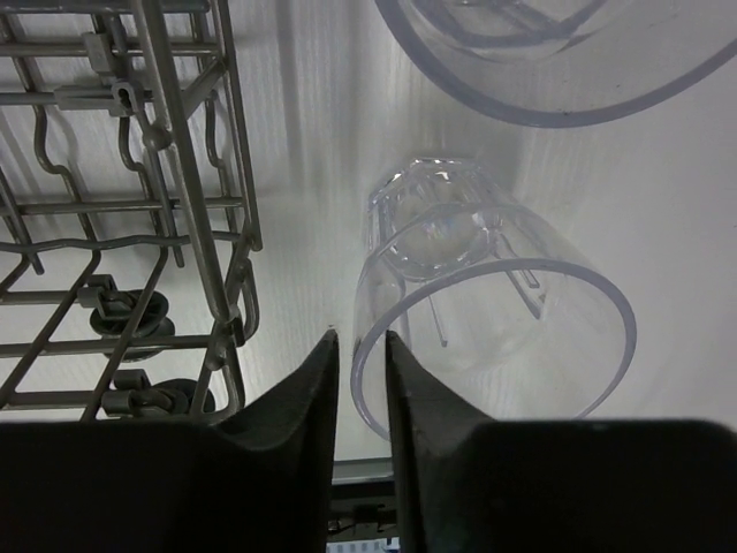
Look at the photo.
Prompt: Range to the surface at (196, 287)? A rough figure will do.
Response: approximately 21 cm

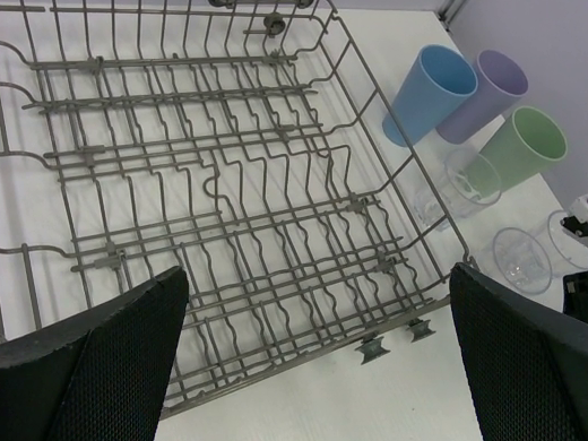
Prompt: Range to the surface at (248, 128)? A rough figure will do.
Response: approximately 57 cm

